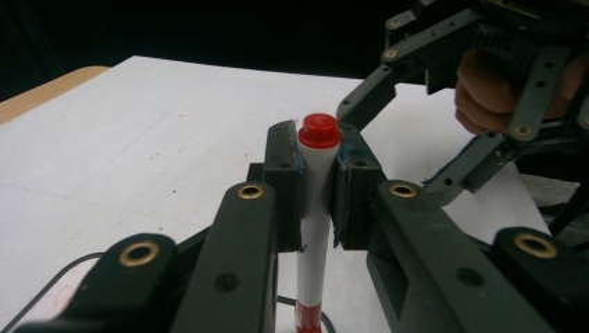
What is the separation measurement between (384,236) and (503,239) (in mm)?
26

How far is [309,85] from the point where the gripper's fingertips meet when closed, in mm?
302

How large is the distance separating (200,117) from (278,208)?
10.66 inches

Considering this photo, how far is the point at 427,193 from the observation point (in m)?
0.075

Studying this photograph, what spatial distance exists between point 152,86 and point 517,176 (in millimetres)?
412

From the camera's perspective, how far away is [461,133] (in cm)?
30.4

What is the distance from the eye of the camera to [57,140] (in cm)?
28.9

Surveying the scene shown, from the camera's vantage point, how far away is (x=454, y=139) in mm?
297

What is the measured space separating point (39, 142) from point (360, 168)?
1.097 feet

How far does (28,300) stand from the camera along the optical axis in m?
0.165

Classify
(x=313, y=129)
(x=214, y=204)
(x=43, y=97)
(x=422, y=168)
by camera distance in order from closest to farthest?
1. (x=313, y=129)
2. (x=214, y=204)
3. (x=422, y=168)
4. (x=43, y=97)

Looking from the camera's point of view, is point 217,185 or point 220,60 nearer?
point 217,185

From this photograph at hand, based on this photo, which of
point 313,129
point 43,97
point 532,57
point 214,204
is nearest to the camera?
point 313,129

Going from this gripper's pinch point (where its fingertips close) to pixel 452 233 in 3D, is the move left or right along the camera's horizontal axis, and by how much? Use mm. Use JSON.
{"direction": "right", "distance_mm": 28}

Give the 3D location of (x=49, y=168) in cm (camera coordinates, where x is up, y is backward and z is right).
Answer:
(-0.1, -25.6, -21.0)

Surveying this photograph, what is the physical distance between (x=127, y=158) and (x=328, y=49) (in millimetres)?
471

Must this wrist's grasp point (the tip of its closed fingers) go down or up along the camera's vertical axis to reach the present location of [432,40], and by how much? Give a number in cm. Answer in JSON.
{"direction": "up", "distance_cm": 6.0}

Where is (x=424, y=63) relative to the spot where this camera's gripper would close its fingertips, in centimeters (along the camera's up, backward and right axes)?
(5.1, -5.3, 6.5)

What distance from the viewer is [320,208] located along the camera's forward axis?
0.325 ft

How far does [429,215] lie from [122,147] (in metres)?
0.289

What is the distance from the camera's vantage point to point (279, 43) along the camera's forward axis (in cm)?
65.7

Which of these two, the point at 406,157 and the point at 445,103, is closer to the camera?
the point at 406,157

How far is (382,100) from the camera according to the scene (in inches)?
6.57

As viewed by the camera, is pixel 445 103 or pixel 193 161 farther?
pixel 445 103

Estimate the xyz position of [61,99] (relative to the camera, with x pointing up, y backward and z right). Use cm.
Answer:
(8.1, -35.6, -27.7)

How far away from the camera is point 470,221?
21.4 centimetres

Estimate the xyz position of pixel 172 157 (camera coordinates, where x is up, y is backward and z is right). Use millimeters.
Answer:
(8, -269, -109)
